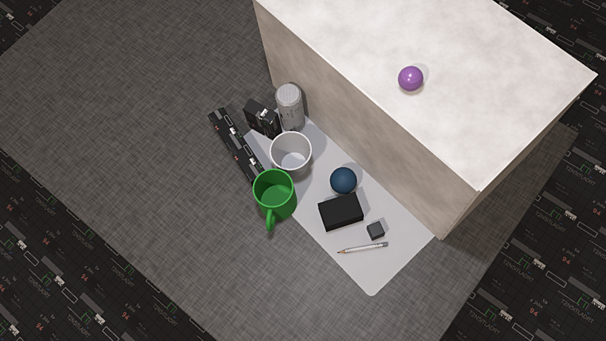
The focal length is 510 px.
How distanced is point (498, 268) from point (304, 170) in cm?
99.0

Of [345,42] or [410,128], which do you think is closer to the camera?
[410,128]

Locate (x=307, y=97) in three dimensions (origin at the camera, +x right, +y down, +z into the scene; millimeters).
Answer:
(9, -150, 1054)

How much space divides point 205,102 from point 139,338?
3.207 feet

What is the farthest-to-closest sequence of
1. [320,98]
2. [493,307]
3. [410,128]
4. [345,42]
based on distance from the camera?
[493,307], [320,98], [345,42], [410,128]

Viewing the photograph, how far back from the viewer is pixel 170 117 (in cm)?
117.6

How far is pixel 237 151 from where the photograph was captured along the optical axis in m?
1.089

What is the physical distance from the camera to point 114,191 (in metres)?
1.119

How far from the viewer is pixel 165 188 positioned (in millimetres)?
1113

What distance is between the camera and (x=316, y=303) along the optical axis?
1.002 meters

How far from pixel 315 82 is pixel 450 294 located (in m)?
0.484

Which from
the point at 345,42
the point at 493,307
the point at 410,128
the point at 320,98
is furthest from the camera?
the point at 493,307

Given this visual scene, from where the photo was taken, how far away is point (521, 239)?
176.9 centimetres

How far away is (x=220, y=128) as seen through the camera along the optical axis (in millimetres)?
1111

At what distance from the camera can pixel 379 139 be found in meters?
0.903

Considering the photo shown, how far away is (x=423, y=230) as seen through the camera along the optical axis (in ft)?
3.410

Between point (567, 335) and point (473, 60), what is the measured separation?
1233 mm

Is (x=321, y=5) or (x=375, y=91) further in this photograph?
(x=321, y=5)

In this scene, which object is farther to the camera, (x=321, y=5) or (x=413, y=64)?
(x=321, y=5)

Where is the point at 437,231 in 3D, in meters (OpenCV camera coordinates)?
(0.265, 0.120, 1.002)

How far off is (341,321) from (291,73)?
1.631 ft

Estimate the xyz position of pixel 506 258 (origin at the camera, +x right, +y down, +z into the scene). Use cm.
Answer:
(69.8, 30.1, 175.0)

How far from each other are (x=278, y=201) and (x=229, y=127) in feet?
0.644
